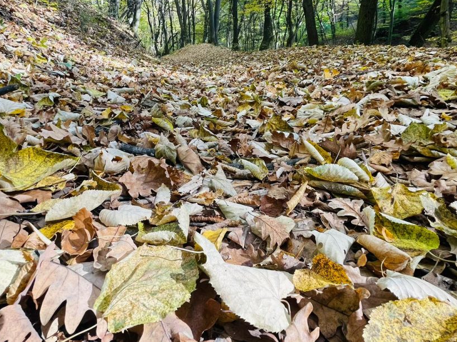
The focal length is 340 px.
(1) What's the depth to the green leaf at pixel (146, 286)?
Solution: Along the camera's viewing axis, the green leaf at pixel (146, 286) is 25 centimeters out.
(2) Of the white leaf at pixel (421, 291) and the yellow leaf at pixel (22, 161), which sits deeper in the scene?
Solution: Of the white leaf at pixel (421, 291) and the yellow leaf at pixel (22, 161), the more distant from the viewpoint is the yellow leaf.
